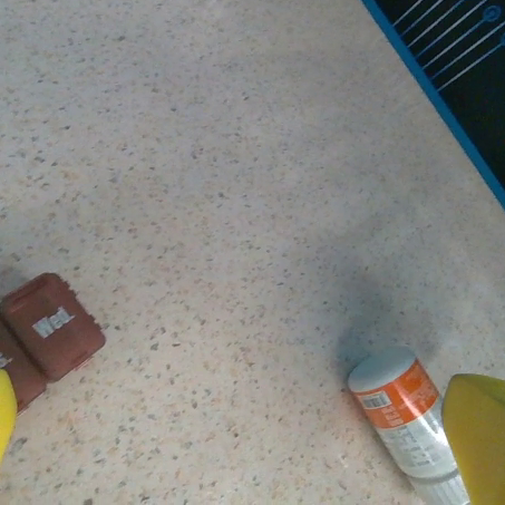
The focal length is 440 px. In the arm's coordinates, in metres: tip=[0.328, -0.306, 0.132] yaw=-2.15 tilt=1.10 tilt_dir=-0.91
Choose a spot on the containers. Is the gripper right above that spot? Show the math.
Containers: at (10, 343)
Spot straight below the gripper: (75, 441)
Error right in the picture: about -0.037 m
Error up in the picture: about 0.029 m
Picture right, in the arm's axes = (cos(yaw), sin(yaw)) = (cos(-2.15), sin(-2.15)) = (-0.547, -0.837)
Picture up, in the arm's axes = (-sin(yaw), cos(yaw)) = (0.837, -0.547)
Move = error right * picture right + error up * picture up = -0.037 * (-0.547, -0.837) + 0.029 * (0.837, -0.547) = (0.045, 0.015) m
Target = tip + move = (0.328, -0.306) + (0.045, 0.015) = (0.373, -0.291) m
Length of the move = sqrt(0.045^2 + 0.015^2) = 0.047 m
Lined up (within 0.02 m)? 0.047 >= 0.02, so no
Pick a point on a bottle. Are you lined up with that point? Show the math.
Bottle: at (405, 410)
Spot straight below the gripper: (75, 441)
Error right in the picture: about 0.168 m
Error up in the picture: about 0.023 m
Picture right, in the arm's axes = (cos(yaw), sin(yaw)) = (cos(-2.15), sin(-2.15)) = (-0.547, -0.837)
Picture up, in the arm's axes = (-sin(yaw), cos(yaw)) = (0.837, -0.547)
Move = error right * picture right + error up * picture up = 0.168 * (-0.547, -0.837) + 0.023 * (0.837, -0.547) = (-0.073, -0.153) m
Target = tip + move = (0.328, -0.306) + (-0.073, -0.153) = (0.255, -0.459) m
Length of the move = sqrt((-0.073)^2 + (-0.153)^2) = 0.170 m
Lined up (within 0.02 m)? 0.170 >= 0.02, so no
